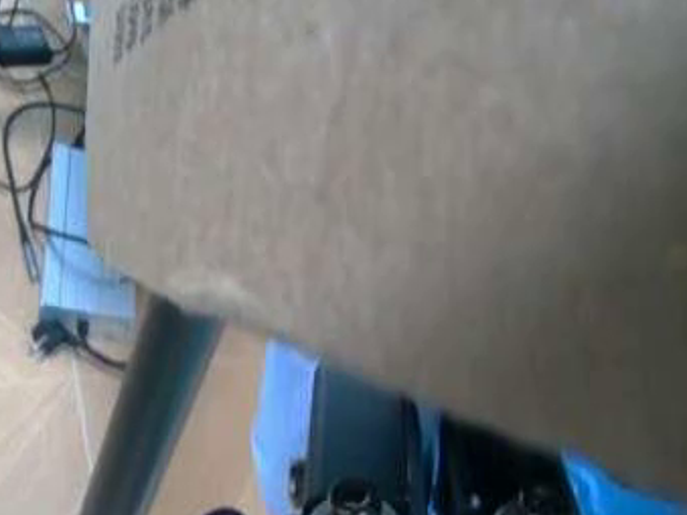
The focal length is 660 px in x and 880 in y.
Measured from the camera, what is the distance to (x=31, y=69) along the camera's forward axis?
1219mm

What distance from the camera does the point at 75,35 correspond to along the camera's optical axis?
50.46 inches

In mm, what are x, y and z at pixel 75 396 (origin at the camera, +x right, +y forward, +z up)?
(-388, 955, -153)

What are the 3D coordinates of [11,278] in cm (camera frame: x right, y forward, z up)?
(-49.9, 100.1, -2.6)

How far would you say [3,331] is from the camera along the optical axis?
952mm

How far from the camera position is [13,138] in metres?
1.125

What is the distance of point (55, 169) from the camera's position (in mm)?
1079

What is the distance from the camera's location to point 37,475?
873 mm

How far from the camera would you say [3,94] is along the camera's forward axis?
1167mm

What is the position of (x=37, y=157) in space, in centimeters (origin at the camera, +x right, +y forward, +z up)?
(-51.2, 112.9, 12.4)

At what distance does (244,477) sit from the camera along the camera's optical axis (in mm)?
1002

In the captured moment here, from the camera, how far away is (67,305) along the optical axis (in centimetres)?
97.4
